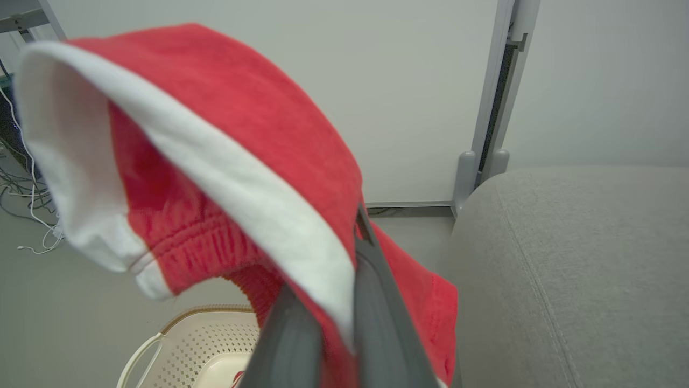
[request] how far is it the seat located at (582, 259) to point (515, 335)
In m, please. Round it.
[reply] 0.10
[request] how far is it point (534, 47) to point (451, 270)
In m, please. Round it.
[reply] 0.48
[request] how far is it point (521, 47) to point (442, 110)
In m, please. Round it.
[reply] 0.19
[request] how far is it point (508, 355) to point (407, 202)
In m, please. Round it.
[reply] 0.55
[request] Could you estimate how far the seat located at (582, 259) is from the camera? In m, please. Round it.
[reply] 0.25
[request] Depth of point (534, 47) from the viewer? In m, please. Round it.
[reply] 0.51
